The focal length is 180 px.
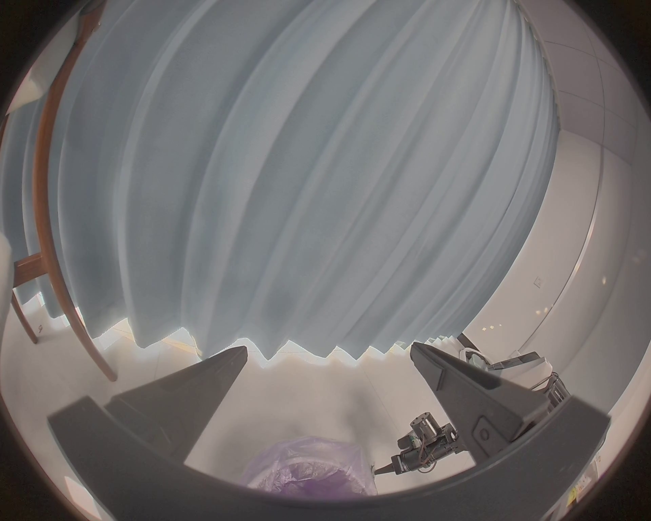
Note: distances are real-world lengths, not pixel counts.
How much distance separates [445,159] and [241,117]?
0.484 meters

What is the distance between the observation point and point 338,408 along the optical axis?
1.661 feet

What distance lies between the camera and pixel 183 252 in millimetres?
318

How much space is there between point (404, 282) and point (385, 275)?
0.127 metres

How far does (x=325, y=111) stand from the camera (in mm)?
259

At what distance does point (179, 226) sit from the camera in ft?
0.971

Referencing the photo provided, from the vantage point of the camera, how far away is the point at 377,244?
0.463 m

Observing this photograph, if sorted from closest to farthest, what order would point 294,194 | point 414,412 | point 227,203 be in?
point 227,203, point 294,194, point 414,412

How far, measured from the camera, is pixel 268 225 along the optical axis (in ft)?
1.159

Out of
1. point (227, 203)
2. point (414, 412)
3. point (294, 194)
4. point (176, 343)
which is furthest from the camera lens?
point (414, 412)

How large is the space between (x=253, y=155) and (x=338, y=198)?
18.3cm

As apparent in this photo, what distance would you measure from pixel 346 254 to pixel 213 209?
0.330 m

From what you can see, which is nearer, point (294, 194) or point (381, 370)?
point (294, 194)

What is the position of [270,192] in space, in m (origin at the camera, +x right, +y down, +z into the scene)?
(-0.104, -0.126, 0.303)

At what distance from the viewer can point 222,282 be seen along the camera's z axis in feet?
1.115

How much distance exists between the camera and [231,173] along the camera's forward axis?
0.259m

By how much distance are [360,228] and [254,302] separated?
35.2 cm

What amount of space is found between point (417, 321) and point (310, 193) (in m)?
0.815

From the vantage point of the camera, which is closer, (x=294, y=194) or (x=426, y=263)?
(x=294, y=194)

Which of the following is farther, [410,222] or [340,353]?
[340,353]

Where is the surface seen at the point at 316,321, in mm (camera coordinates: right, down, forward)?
(-36, 209, 583)

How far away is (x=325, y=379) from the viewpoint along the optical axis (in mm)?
600

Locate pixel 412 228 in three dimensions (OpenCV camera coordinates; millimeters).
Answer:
(236, -89, 452)
